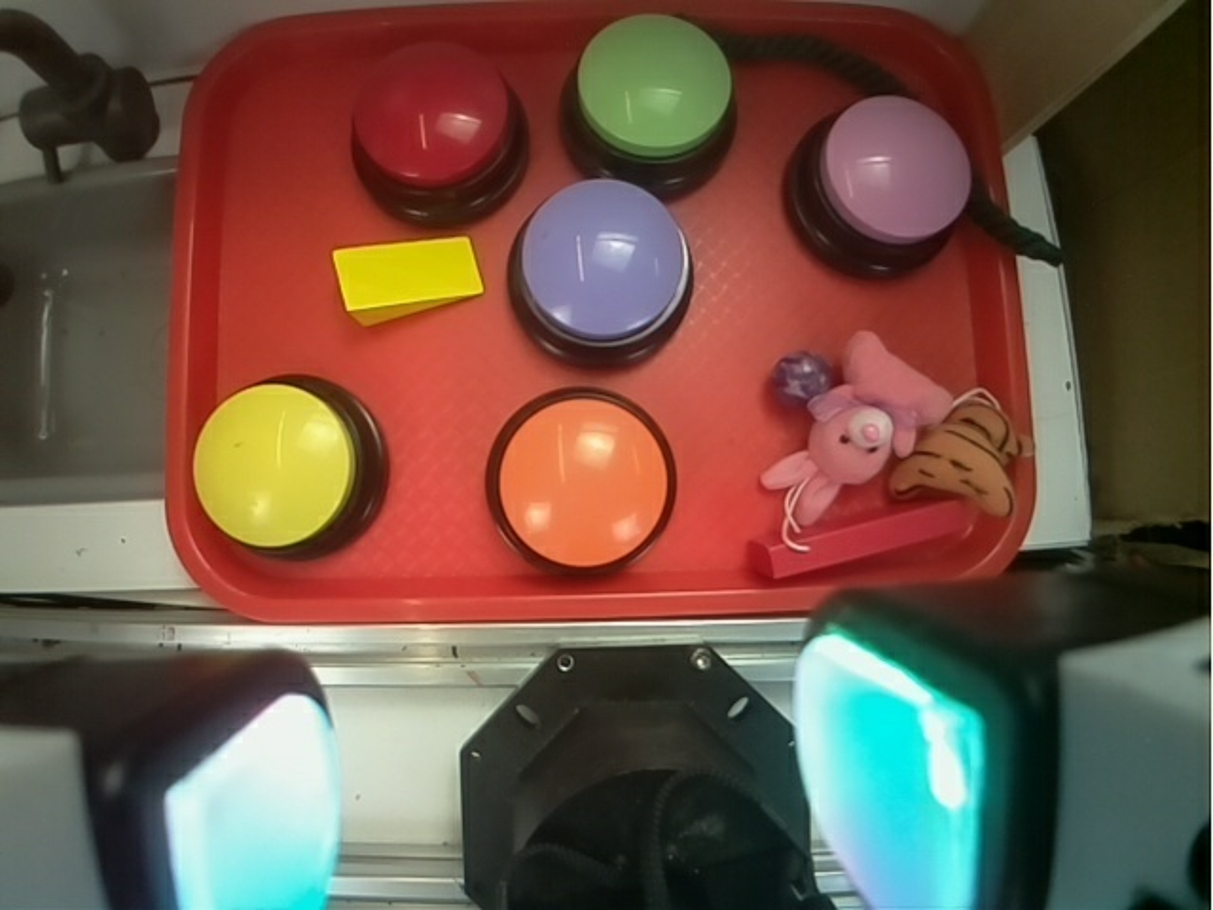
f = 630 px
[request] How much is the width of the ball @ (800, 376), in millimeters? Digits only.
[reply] 25
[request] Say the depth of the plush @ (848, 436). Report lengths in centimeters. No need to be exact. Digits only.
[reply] 27
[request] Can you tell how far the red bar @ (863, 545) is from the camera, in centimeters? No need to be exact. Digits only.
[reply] 28
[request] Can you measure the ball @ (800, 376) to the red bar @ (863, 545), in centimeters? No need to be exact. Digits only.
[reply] 8
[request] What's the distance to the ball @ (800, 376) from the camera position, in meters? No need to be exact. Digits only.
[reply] 0.28
